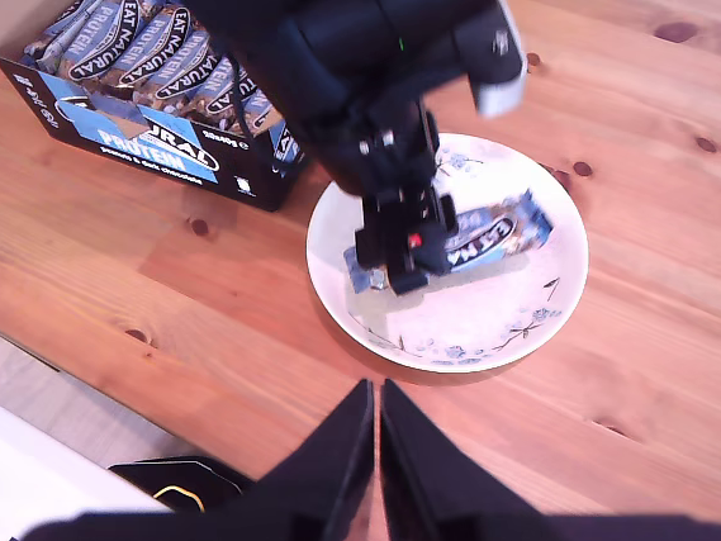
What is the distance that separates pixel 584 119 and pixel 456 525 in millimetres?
492

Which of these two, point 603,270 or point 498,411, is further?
point 603,270

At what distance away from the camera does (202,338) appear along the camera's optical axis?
0.414m

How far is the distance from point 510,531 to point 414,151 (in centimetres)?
24.5

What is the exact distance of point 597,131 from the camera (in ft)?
1.595

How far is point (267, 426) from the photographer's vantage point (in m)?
0.382

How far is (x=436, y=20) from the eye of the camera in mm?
227

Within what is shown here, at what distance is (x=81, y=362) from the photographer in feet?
1.347

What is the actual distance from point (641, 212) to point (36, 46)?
1.626ft

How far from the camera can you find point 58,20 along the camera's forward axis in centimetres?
47.9

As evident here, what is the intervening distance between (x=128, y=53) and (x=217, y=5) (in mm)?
300

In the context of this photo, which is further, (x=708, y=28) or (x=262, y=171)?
(x=708, y=28)

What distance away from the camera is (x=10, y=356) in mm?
1283

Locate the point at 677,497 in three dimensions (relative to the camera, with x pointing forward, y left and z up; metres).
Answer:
(0.346, -0.193, -0.138)

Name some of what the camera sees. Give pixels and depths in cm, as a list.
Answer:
- table (663, 122): 48.7 cm

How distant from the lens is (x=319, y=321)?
1.364 feet

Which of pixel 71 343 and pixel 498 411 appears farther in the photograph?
pixel 71 343

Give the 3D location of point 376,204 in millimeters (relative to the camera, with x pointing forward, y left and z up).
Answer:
(298, -9, 34)
